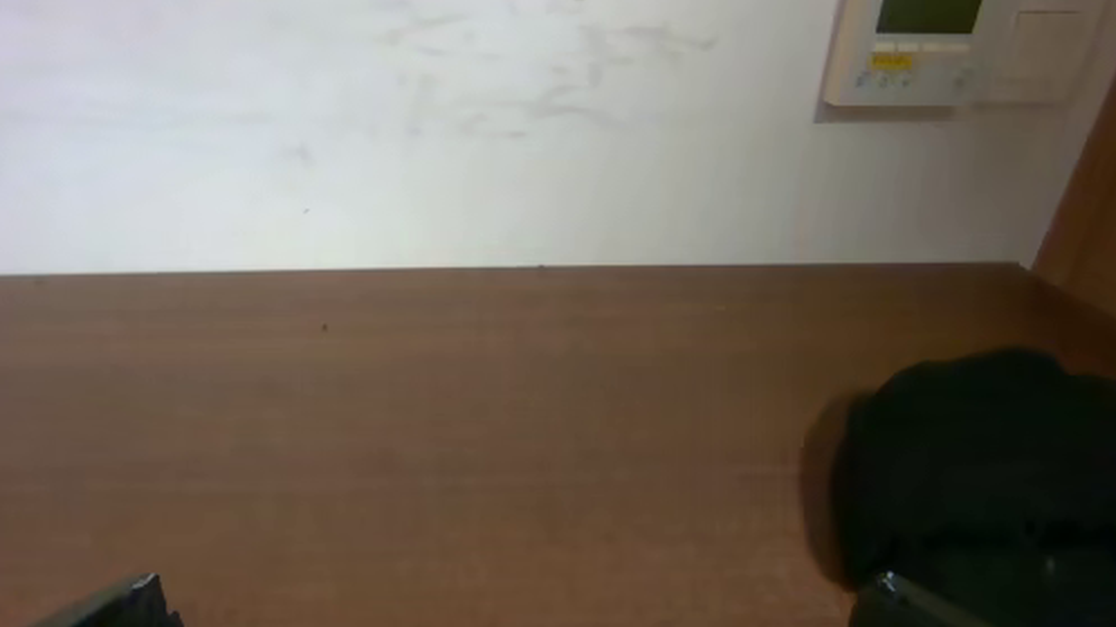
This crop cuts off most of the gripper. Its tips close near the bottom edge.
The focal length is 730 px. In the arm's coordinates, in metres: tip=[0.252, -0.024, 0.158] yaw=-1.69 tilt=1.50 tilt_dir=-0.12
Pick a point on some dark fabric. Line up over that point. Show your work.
Dark fabric: pixel (1034, 482)
Where the gripper would land: below the image
Gap right in the image ≈ 0.236 m
Gap up in the image ≈ 0.185 m
Image right, in the arm's axes = (cos(yaw), sin(yaw)) = (cos(-1.69), sin(-1.69)) = (-0.119, -0.993)
Image up, in the arm's axes = (-sin(yaw), cos(yaw)) = (0.993, -0.119)
Move = gap right × image right + gap up × image up = 0.236 × (-0.119, -0.993) + 0.185 × (0.993, -0.119) = (0.156, -0.256) m
Goal = tip + move = (0.252, -0.024) + (0.156, -0.256) = (0.408, -0.280) m
Length of the move = √(0.156² + (-0.256)²) = 0.300 m
Already lined up (within 0.02 m)? 0.300 ≥ 0.02, so no
